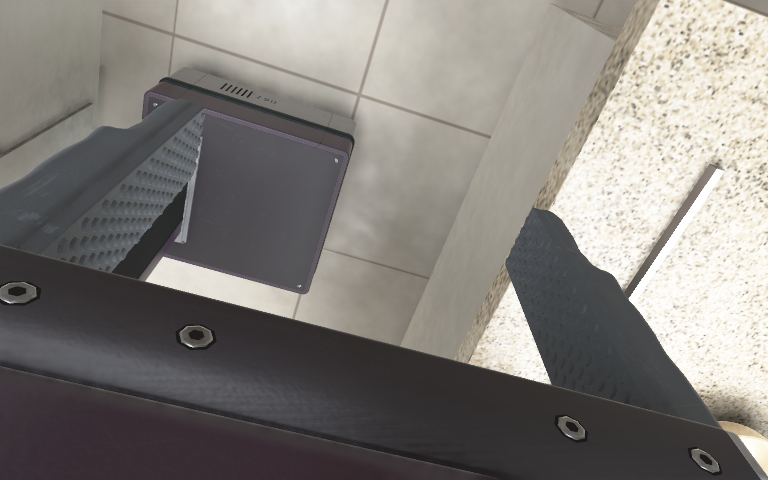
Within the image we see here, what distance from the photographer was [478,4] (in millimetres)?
1225

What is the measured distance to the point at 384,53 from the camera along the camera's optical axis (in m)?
1.29

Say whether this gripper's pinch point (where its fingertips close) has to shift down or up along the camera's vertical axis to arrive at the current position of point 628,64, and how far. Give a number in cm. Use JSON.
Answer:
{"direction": "up", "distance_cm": 15.2}

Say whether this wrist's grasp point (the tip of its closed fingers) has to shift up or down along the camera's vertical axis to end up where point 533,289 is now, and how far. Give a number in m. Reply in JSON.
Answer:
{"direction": "down", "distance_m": 0.032}

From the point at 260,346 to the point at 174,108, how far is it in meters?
0.11

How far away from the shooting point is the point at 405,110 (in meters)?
1.35

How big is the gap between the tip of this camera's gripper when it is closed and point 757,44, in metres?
0.51

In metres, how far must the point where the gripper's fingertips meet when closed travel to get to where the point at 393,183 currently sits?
1.27

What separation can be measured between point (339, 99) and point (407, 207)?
1.110ft

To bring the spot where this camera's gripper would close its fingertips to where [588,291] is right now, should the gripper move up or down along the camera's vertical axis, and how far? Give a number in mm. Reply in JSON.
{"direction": "down", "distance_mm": 30}

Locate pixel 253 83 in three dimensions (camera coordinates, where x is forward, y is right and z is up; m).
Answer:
(1.332, -0.315, 0.378)

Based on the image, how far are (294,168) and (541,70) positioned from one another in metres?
0.54

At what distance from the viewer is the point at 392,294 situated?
1632 mm

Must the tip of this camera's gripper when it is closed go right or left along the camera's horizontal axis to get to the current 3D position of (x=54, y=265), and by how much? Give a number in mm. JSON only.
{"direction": "left", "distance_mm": 36}

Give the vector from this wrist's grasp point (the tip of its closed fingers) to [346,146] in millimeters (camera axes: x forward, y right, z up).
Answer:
(995, -74, 184)

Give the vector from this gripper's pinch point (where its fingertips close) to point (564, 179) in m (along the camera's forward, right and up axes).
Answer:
(0.407, 0.200, 0.048)

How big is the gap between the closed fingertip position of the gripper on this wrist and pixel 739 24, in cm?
49.8

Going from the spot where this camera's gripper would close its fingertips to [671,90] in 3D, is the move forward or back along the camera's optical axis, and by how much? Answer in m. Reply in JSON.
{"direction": "forward", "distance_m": 0.354}

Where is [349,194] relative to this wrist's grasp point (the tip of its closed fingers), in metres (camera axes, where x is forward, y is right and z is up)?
(1.287, -0.086, 0.105)

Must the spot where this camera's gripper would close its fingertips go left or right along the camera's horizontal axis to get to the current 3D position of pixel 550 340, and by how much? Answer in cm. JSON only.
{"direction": "right", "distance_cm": 5.1}
